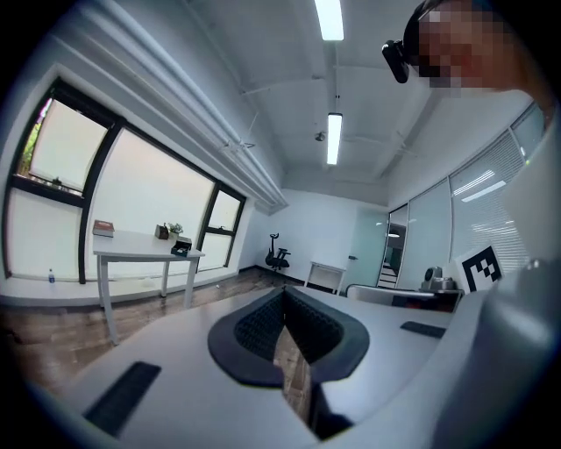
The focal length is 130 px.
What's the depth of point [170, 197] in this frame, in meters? About 1.466m from the camera.
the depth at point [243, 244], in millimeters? About 2838mm.
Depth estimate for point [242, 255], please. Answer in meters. Somewhere near 2.900m.
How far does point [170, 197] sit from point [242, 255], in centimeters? About 189.6cm, straight-line.
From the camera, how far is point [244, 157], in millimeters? Close to 1739mm.
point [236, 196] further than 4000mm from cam No.
